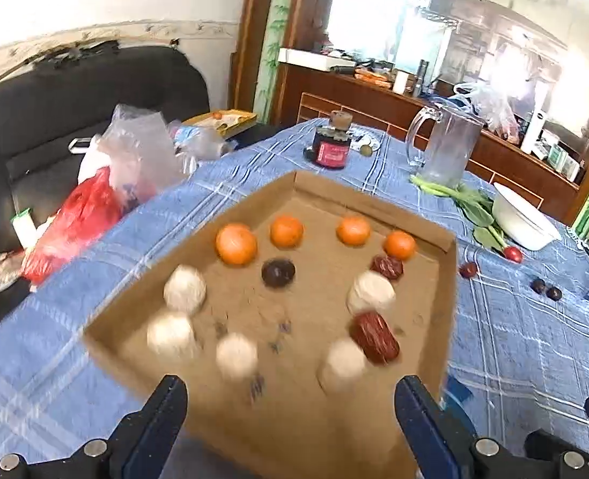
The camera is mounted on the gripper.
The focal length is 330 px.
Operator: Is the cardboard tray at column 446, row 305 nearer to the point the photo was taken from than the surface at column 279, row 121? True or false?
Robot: true
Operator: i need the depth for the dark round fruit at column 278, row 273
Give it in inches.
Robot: 10
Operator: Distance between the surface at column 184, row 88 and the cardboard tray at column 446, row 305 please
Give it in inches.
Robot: 50
